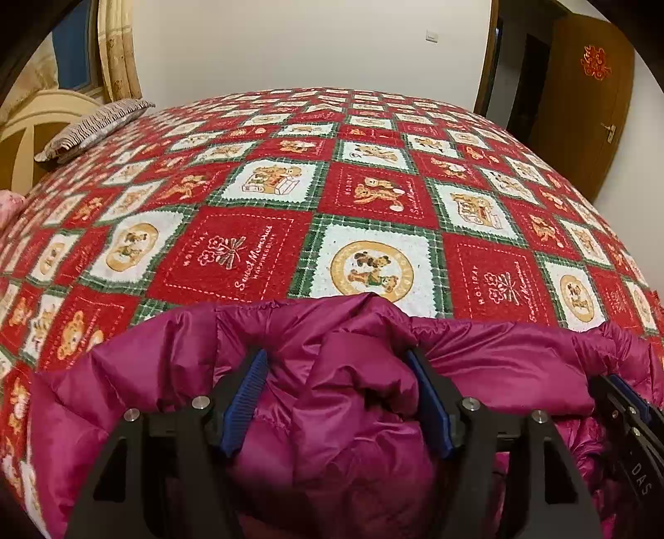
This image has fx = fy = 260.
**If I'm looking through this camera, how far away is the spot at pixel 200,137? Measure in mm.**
Estimated at 316 mm.

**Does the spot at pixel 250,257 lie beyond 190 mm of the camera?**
no

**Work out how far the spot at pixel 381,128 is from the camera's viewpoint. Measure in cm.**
Estimated at 33.1 cm.

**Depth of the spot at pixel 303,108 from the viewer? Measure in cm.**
The depth is 41.5 cm.

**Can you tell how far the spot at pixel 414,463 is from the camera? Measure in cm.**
7.0 cm.

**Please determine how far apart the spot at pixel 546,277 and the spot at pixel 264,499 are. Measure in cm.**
Roughly 22.8 cm.

